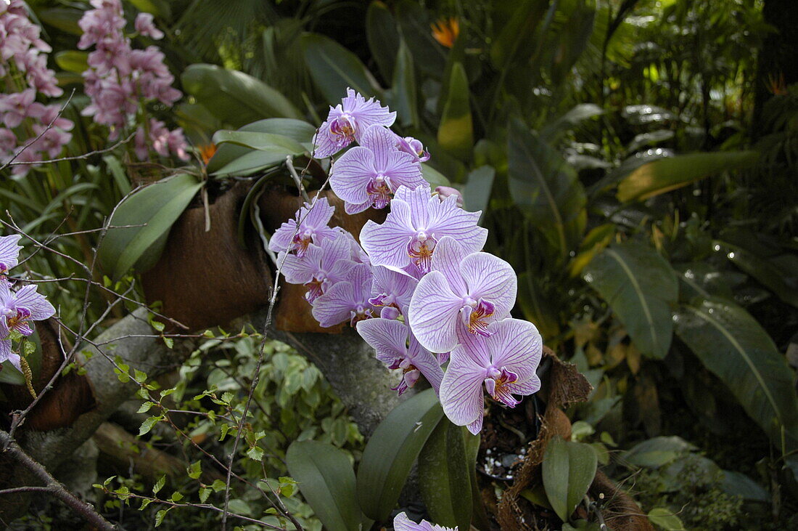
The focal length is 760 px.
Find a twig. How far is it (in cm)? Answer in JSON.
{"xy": [260, 351], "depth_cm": 58.5}
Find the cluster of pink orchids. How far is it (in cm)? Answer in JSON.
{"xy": [408, 272], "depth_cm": 55.2}
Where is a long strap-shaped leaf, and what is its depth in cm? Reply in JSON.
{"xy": [394, 452], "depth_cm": 69.1}
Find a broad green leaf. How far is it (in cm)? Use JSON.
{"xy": [680, 171], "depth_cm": 145.2}
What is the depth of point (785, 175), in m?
1.76
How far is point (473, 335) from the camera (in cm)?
52.1
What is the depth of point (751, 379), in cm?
126.0
